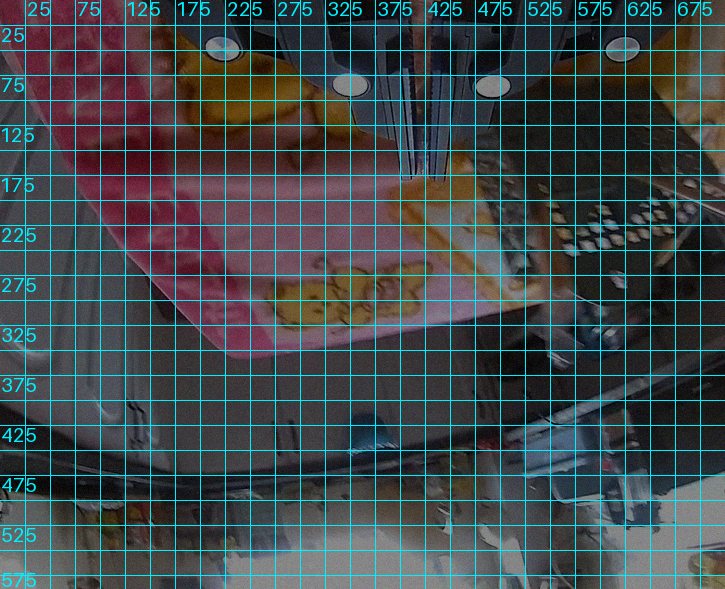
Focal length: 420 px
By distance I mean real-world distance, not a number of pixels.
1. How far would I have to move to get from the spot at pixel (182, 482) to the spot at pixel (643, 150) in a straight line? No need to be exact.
Roughly 150 cm.
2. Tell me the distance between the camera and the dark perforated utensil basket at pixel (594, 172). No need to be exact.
Roughly 22 cm.
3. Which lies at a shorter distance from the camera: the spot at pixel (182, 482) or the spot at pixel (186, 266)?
The spot at pixel (186, 266).
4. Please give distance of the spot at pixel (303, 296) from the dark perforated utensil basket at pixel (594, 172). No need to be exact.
Roughly 37 cm.
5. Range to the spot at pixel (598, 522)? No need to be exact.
Roughly 145 cm.
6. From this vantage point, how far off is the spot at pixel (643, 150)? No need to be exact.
Roughly 23 cm.
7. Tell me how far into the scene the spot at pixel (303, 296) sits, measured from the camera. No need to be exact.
Roughly 51 cm.
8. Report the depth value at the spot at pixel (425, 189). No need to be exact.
Roughly 36 cm.
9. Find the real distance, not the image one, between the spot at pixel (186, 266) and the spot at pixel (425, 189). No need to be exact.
Roughly 25 cm.
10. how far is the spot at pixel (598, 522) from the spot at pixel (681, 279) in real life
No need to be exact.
Roughly 122 cm.
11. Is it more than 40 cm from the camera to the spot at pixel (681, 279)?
Yes.
